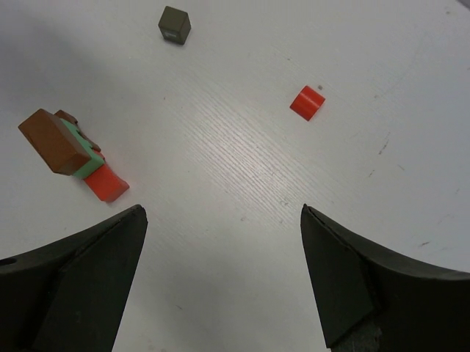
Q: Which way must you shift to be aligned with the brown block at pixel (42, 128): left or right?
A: left
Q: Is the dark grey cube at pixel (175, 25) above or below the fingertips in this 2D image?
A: Above.
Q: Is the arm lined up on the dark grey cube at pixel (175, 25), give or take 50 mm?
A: No.
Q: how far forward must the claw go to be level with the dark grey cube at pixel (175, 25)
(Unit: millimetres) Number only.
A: 289
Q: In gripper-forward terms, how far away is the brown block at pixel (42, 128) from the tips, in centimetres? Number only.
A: 13.0
